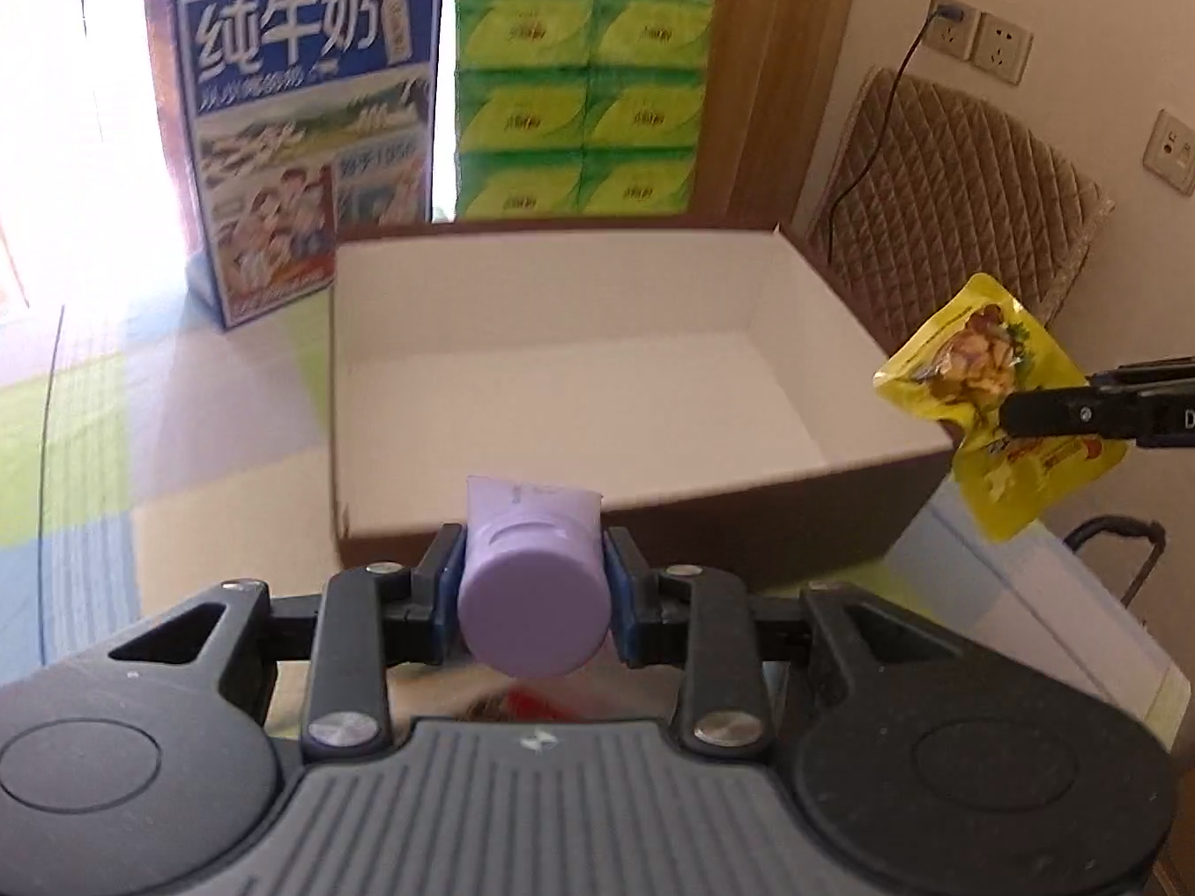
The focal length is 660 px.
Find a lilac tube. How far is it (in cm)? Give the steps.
Pixel: (533, 596)
Endpoints: (464, 574), (607, 586)
Apparent size = √((607 − 464)² + (586 − 574)²) = 144 px
Real size ≈ 2.5 cm
Depth = focal length × real size / apparent size = 660 × 2.5 / 144 = 11.5 cm
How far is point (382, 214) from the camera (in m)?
0.565
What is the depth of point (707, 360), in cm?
53.5
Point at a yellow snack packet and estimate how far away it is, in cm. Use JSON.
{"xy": [979, 350], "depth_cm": 23.9}
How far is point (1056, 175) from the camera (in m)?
0.633
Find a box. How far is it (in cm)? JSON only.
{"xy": [293, 87], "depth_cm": 42.7}
